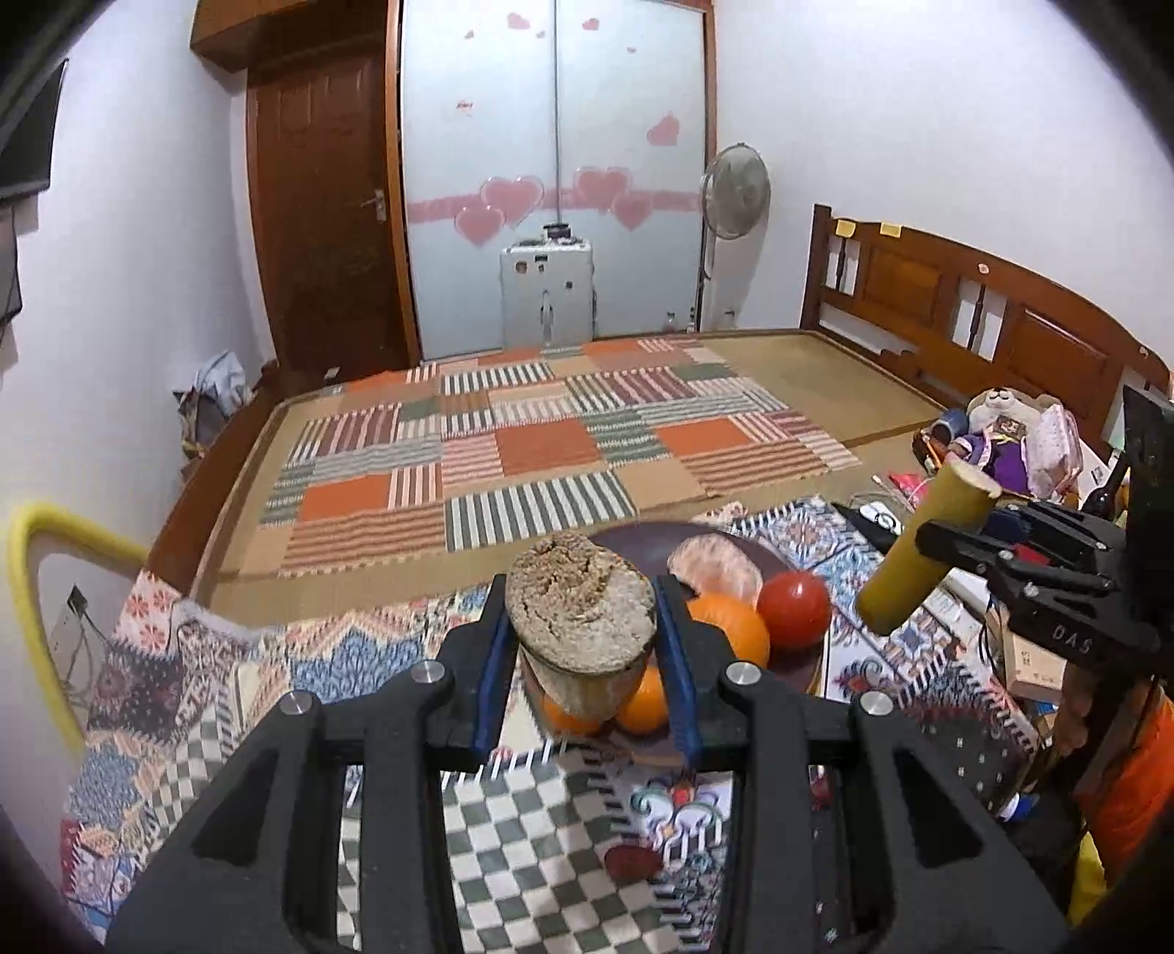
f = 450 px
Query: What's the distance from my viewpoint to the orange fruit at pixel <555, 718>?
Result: ~0.20 m
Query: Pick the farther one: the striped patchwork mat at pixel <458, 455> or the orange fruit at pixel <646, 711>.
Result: the striped patchwork mat
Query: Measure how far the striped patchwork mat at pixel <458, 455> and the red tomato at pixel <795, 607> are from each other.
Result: ~0.72 m
